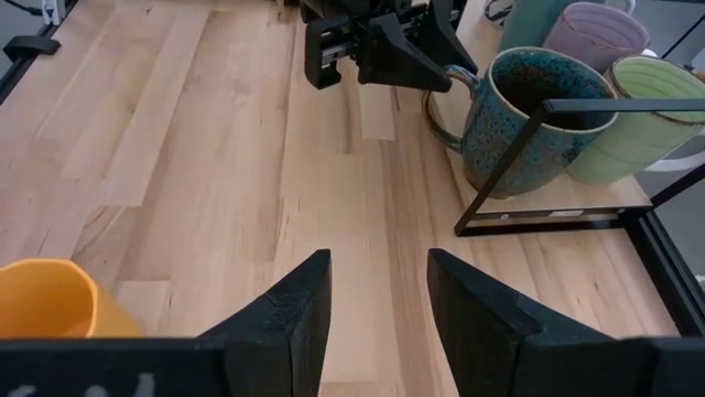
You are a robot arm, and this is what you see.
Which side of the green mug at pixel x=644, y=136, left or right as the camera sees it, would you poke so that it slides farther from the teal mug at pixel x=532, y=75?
left

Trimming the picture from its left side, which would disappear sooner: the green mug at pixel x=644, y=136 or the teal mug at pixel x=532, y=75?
the teal mug

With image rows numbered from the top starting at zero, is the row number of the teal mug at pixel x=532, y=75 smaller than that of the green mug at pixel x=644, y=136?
yes

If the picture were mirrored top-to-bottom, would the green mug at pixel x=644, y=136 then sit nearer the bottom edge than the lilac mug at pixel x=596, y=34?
no

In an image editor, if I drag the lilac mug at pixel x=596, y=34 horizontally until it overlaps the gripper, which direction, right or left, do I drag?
left

